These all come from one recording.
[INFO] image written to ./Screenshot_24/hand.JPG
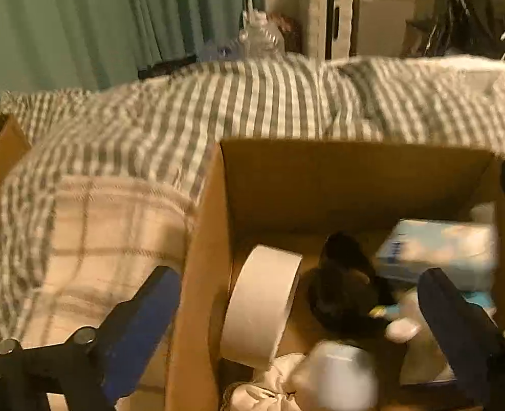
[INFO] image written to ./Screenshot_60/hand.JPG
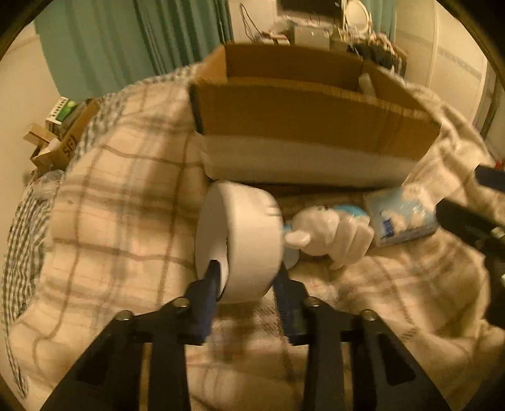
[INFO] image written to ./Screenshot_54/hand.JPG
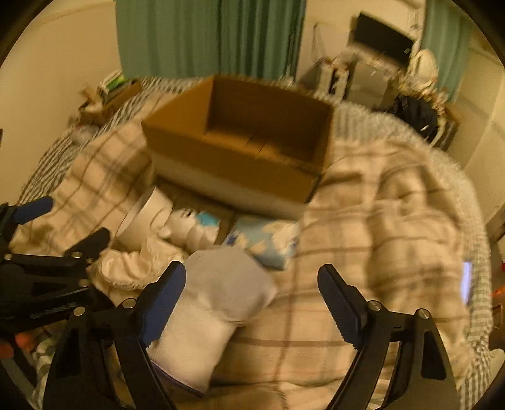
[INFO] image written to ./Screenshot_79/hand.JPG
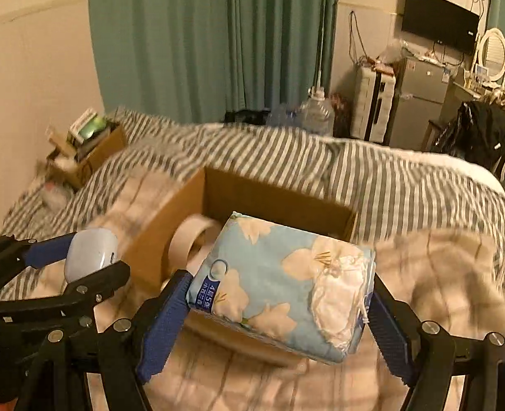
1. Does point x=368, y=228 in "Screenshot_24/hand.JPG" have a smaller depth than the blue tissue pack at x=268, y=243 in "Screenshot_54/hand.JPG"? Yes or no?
No
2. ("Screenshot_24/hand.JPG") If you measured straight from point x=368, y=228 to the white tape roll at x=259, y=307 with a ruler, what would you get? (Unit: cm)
14
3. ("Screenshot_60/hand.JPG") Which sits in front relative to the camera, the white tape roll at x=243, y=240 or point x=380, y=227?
white tape roll at x=243, y=240
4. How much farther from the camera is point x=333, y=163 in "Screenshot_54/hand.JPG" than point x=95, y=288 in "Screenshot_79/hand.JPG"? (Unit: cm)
17
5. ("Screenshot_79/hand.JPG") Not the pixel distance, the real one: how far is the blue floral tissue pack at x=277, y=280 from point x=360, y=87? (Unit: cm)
194
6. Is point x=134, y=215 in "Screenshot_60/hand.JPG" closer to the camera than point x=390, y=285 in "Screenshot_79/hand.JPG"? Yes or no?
Yes
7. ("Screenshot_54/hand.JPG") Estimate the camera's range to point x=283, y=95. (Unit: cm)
28
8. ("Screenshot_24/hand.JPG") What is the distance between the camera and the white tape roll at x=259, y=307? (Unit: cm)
17
